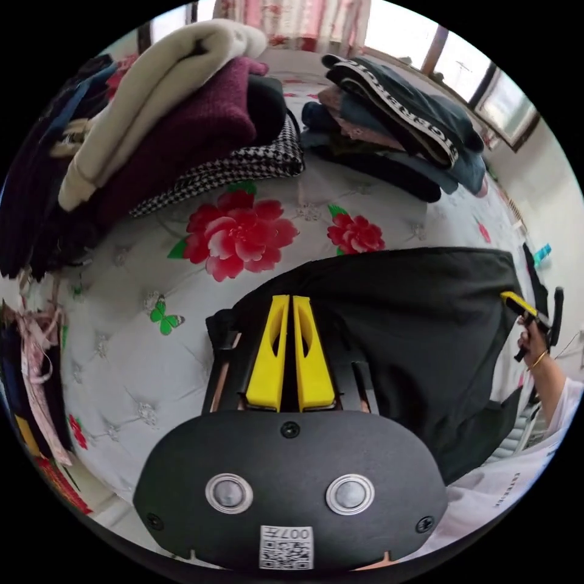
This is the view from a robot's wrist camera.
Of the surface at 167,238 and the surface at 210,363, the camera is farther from the surface at 167,238.
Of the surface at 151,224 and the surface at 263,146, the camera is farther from the surface at 151,224.
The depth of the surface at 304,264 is 8.7 inches.
